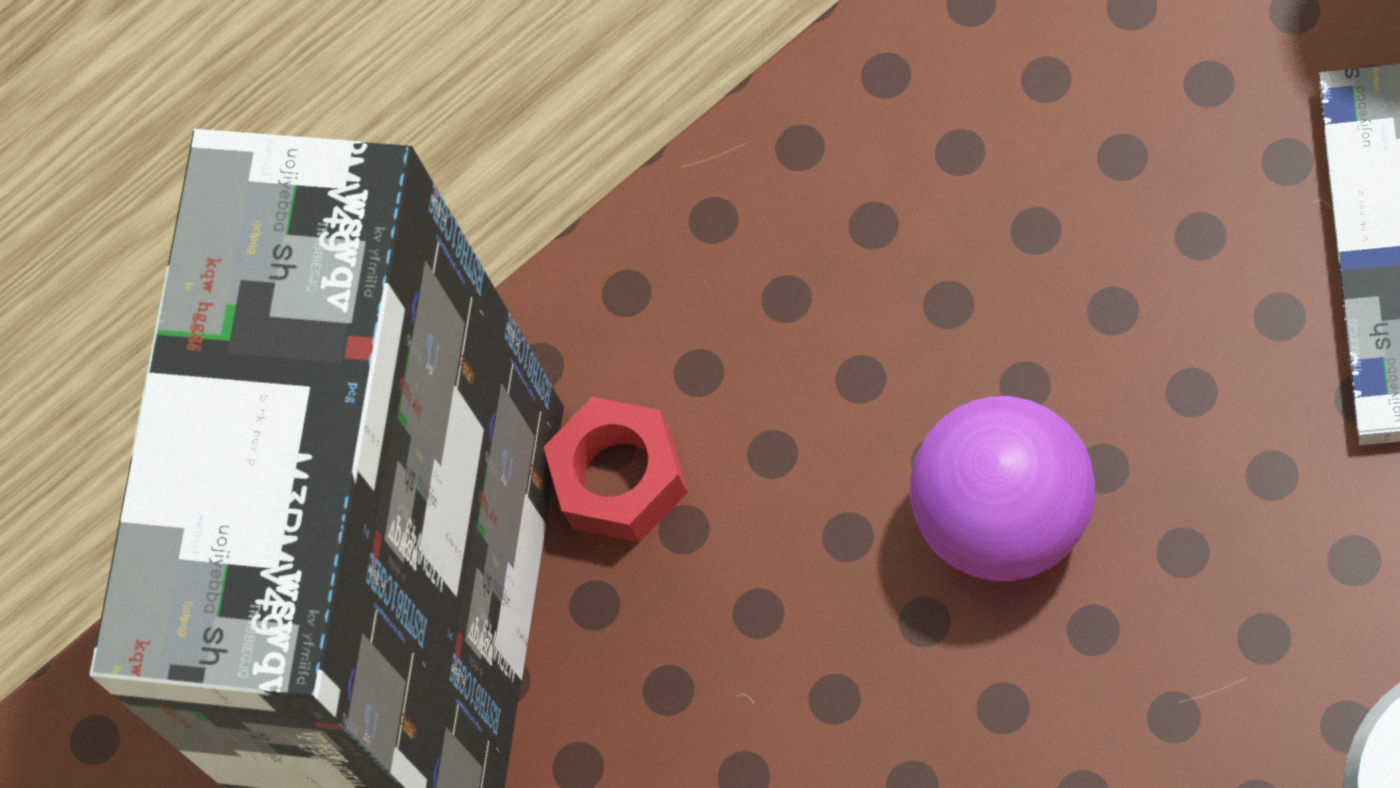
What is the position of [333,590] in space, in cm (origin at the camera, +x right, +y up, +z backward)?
(-9.5, -5.1, -101.5)

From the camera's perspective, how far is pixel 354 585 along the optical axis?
40.64 inches

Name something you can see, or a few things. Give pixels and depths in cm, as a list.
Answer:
- nut (598,435): 124.5 cm
- box (329,481): 102.4 cm

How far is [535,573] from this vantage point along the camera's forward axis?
1.242 metres

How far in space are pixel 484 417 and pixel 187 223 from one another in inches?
5.46

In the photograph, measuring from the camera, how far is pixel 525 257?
227.4cm

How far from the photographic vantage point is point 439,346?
3.605 ft

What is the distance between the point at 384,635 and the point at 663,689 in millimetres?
180

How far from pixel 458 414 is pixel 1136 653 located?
0.764ft

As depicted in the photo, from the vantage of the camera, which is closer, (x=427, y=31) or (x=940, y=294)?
(x=940, y=294)

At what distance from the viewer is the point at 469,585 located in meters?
1.157

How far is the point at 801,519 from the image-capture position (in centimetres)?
124.0

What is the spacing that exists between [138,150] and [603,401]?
114.4 cm

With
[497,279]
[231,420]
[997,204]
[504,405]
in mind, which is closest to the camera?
[231,420]

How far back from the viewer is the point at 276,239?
3.439ft

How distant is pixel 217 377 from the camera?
3.406 feet

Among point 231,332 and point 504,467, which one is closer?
point 231,332

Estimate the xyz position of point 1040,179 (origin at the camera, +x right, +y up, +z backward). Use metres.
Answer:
(0.110, 0.069, -1.264)
